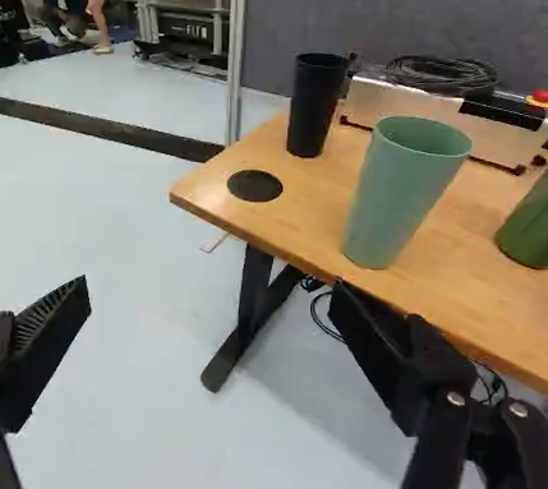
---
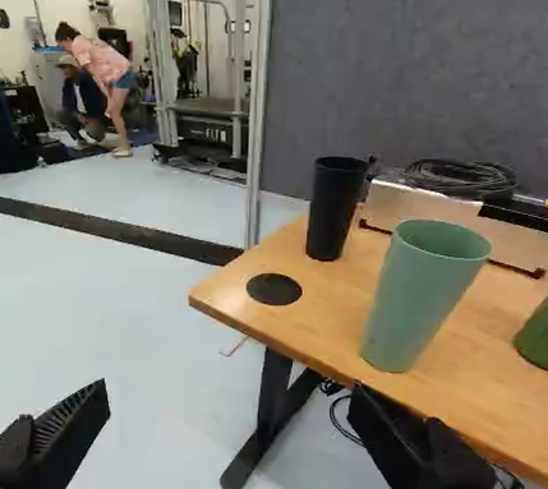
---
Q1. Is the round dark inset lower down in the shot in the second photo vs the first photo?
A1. yes

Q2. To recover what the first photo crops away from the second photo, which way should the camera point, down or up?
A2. up

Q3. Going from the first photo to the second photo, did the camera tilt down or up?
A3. up

